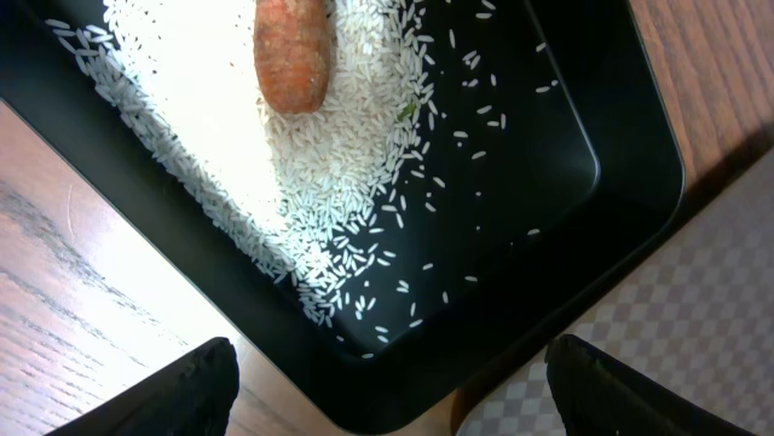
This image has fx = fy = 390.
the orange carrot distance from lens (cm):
13.0
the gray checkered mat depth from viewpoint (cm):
25.6
